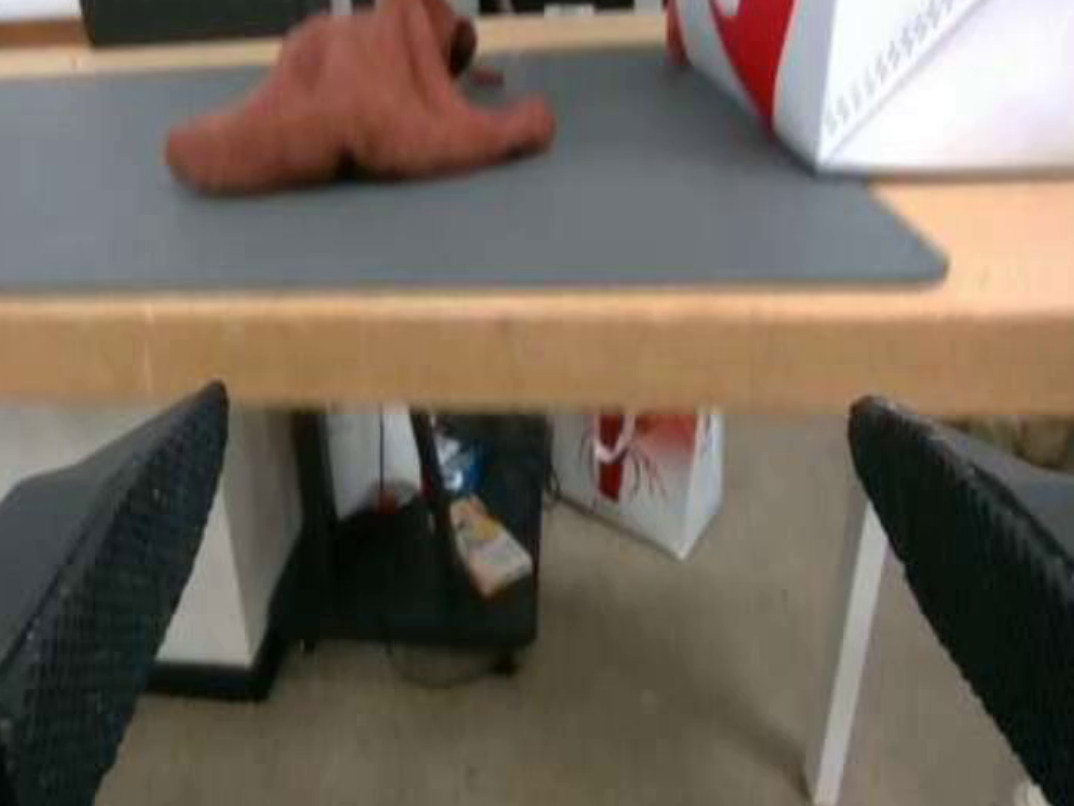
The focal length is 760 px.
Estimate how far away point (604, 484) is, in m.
1.505
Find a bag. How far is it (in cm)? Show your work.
Position in the image: (638, 468)
Opposite edges: (557, 485), (720, 485)
Size in the image = 720 - 557 = 163 px
Physical size ≈ 32.3 cm
Depth = focal length * physical size / size in the image = 760 * 32.3 / 163 = 150.6 cm
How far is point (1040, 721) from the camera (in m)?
0.086
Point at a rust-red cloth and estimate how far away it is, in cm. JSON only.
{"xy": [357, 94], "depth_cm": 29.3}
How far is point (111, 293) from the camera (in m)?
0.223
